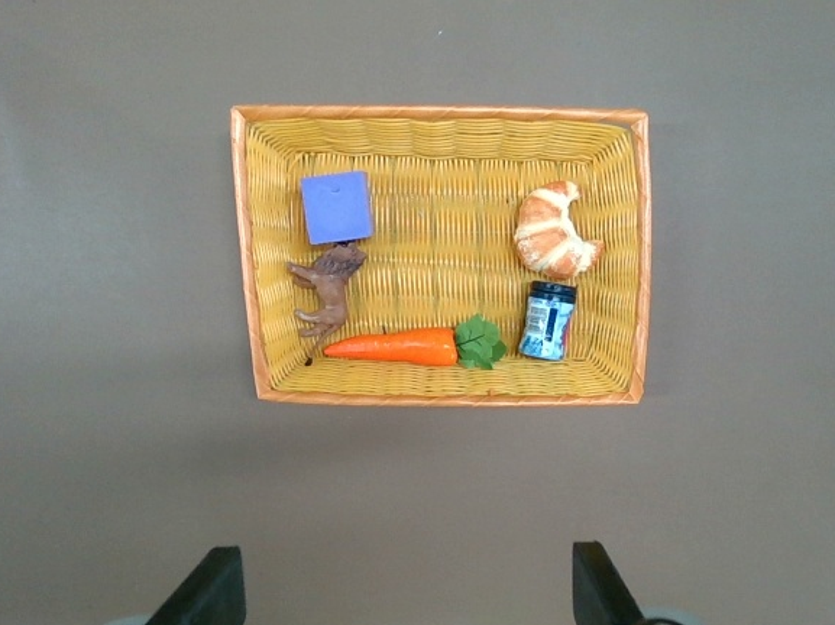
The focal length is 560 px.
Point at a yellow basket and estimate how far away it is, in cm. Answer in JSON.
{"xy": [452, 171], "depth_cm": 58.8}
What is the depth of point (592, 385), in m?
0.589
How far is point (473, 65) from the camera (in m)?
0.569
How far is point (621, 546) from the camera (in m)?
0.661
